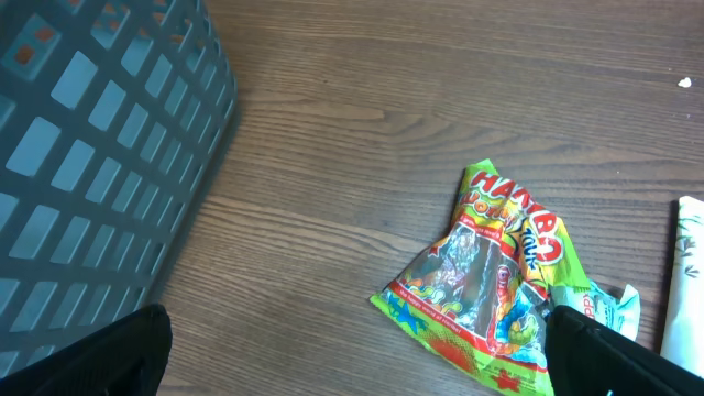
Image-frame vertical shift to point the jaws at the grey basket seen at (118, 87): up
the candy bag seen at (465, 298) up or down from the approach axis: down
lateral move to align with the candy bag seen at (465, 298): right 8 centimetres
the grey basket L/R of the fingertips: left
